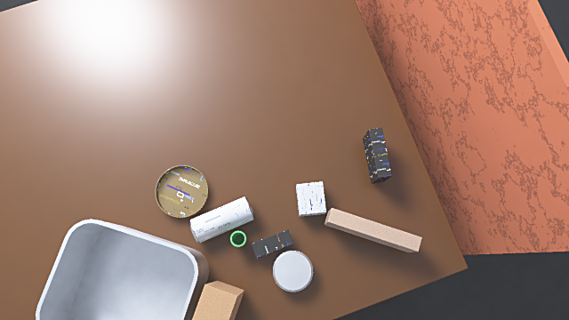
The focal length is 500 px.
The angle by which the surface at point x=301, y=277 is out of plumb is 90°.
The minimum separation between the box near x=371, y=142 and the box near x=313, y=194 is 11.2 cm.
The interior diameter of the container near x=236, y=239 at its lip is 2.7 cm.
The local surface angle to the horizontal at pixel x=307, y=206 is 0°.
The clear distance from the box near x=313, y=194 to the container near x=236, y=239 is 12.3 cm.
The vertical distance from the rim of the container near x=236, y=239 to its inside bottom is 4.7 cm.
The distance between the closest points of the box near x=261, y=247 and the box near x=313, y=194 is 3.9 cm.
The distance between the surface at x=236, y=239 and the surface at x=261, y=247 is 6.3 cm.
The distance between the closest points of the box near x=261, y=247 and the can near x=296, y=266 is 1.0 cm.
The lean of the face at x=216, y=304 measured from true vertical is 90°.
